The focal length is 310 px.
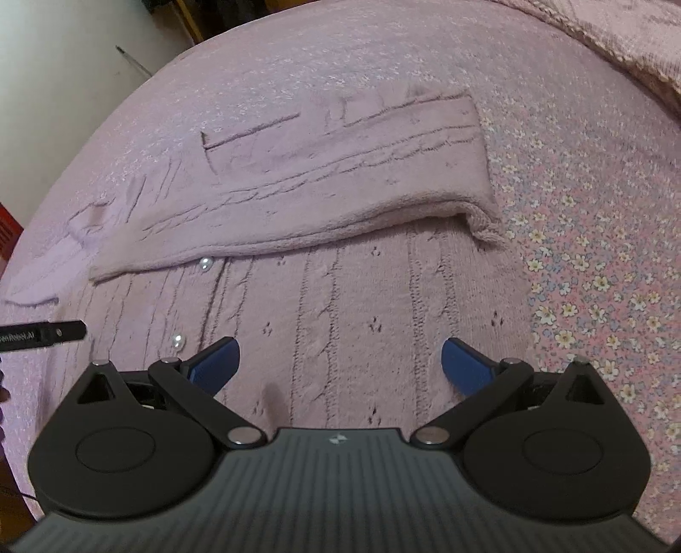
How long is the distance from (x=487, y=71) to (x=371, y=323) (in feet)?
1.159

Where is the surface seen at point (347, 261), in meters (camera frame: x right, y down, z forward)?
(0.008, -0.006, 0.208)

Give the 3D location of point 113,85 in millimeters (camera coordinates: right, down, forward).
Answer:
(-1604, -1330, 1571)

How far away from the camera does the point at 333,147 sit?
280mm

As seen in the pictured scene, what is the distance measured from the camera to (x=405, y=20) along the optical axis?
51.2 centimetres

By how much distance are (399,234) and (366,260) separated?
0.093ft

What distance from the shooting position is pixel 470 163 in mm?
213

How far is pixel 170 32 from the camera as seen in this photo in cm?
202.8

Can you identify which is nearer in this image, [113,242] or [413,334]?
[413,334]

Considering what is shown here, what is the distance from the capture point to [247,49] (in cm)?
67.1

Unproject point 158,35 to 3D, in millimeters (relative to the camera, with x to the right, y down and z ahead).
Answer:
(-1578, -2083, 1904)

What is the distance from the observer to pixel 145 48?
1.796 metres

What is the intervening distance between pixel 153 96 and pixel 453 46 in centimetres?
82.6

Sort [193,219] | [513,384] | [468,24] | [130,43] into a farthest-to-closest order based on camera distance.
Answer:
[130,43] > [468,24] > [193,219] > [513,384]

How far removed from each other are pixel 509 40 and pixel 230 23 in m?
3.113

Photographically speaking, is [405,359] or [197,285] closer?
[405,359]

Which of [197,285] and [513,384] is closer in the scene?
[513,384]

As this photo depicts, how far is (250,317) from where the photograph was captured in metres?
0.207

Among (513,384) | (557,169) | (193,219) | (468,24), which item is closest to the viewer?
(513,384)

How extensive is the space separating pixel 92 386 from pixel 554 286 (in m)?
0.219

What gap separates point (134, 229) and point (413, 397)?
13.68 inches

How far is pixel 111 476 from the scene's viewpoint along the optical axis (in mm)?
37

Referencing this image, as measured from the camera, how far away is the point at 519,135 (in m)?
0.232
